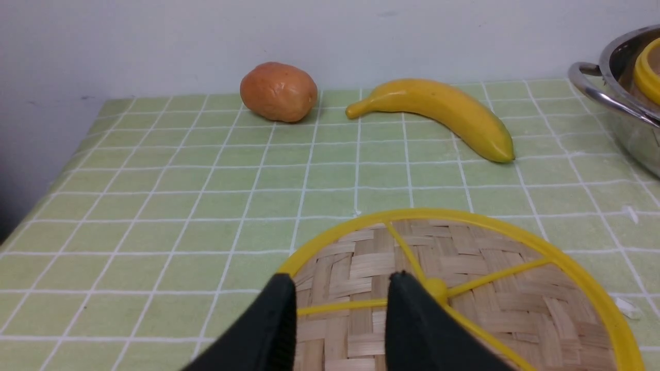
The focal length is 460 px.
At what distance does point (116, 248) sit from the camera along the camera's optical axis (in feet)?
1.245

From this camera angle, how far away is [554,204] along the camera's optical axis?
1.226ft

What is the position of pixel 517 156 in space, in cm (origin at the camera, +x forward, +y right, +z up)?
(43.3, 17.2, 3.2)

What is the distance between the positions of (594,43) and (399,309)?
1.812ft

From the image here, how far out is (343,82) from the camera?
0.585 m

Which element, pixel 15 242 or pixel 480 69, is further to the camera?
pixel 480 69

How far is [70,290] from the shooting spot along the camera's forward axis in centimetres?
34.4

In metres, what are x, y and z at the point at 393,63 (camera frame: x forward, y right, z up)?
(0.564, 0.074, 0.155)

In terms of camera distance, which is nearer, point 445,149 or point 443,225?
point 443,225

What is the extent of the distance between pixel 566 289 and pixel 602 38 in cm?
37.8

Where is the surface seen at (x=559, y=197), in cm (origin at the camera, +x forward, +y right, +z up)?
(38.0, 18.5, -0.5)

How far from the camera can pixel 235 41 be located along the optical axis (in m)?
0.559

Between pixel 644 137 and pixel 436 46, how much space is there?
0.260 m

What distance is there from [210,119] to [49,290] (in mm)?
268

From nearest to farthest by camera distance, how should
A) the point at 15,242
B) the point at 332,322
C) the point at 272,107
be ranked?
the point at 332,322
the point at 15,242
the point at 272,107

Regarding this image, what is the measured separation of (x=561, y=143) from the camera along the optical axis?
443 mm

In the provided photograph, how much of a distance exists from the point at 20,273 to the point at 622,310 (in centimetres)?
42.5

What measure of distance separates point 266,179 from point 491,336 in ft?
0.854

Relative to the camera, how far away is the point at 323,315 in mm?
272

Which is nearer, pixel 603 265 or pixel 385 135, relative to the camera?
pixel 603 265

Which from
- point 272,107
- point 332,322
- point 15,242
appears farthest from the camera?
point 272,107

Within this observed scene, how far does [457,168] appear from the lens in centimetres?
42.6

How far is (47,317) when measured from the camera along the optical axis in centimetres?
32.4
